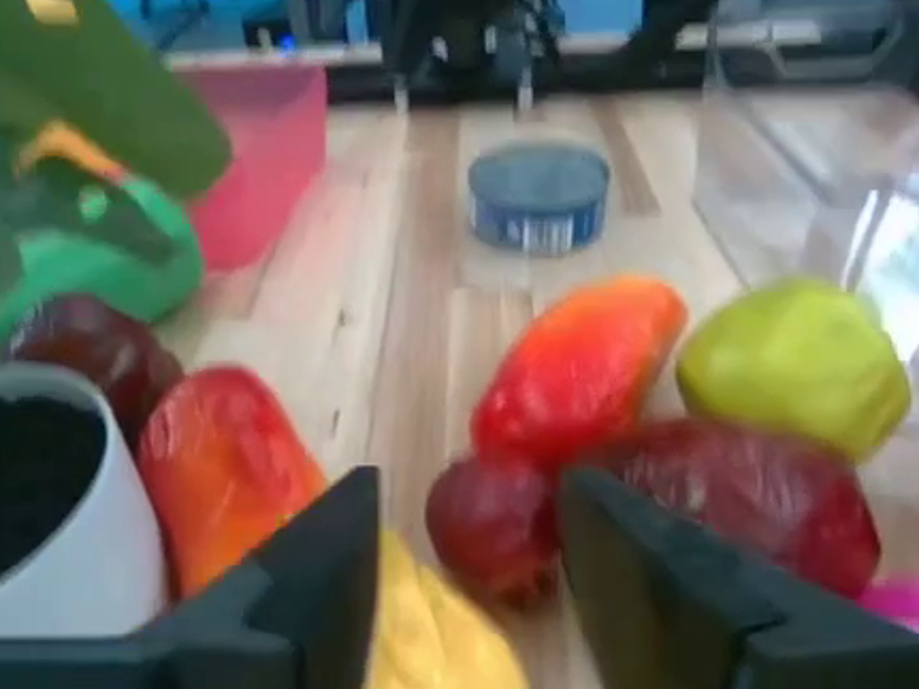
Measured from the fingertips, the small dark red fruit at pixel (491,525) is 11 centimetres away.
